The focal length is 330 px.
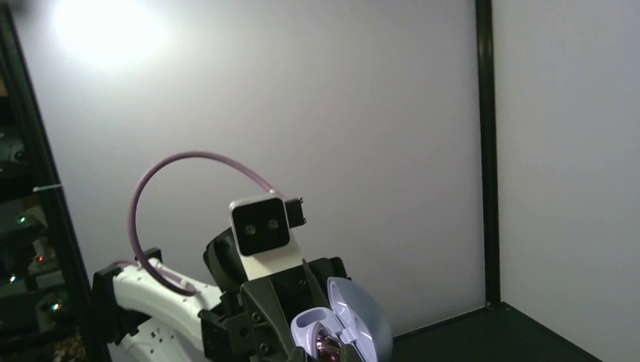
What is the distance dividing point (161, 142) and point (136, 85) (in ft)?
0.39

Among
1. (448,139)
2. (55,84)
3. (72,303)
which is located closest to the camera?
(55,84)

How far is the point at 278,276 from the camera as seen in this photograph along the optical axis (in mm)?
246

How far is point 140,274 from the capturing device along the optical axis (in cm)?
45.9

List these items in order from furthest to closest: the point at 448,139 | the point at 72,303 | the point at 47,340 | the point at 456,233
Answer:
the point at 47,340 > the point at 456,233 > the point at 448,139 > the point at 72,303

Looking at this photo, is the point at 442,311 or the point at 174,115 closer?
the point at 174,115

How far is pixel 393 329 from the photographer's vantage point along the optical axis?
0.90 meters

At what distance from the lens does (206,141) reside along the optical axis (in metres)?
0.69

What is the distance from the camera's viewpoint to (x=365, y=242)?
82.9 centimetres

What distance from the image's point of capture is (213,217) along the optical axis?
2.352ft

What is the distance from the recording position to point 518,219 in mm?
837

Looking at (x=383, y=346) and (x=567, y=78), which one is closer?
(x=383, y=346)

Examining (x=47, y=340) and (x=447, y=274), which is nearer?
(x=447, y=274)

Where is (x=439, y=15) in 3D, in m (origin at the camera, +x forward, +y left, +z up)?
(0.781, -0.297, 0.402)

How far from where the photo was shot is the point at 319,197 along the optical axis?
77.6cm

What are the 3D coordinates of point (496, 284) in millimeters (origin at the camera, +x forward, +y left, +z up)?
(941, -524, -298)

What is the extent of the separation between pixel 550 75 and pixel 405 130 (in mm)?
316

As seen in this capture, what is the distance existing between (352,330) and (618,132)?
0.70m

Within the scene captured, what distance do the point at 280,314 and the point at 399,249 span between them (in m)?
0.70

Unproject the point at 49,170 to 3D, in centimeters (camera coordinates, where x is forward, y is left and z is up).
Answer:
(60.3, 49.8, 2.3)

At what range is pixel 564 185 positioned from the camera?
0.70m

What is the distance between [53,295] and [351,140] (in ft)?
3.54

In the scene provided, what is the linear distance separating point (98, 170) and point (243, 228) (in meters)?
0.55
